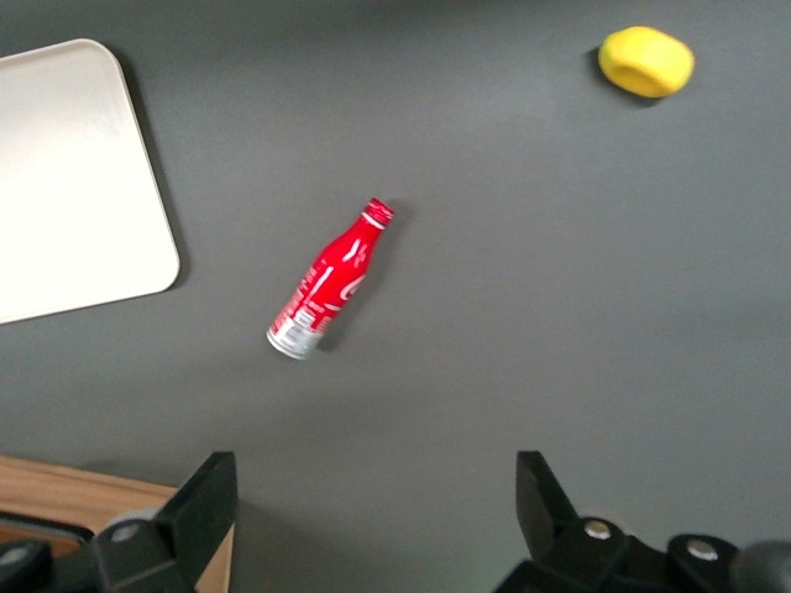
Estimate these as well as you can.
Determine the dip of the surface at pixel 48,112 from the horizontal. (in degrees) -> 2
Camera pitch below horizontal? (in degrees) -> 77
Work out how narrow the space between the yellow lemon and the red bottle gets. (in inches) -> 9
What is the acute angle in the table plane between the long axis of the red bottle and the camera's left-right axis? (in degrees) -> 54
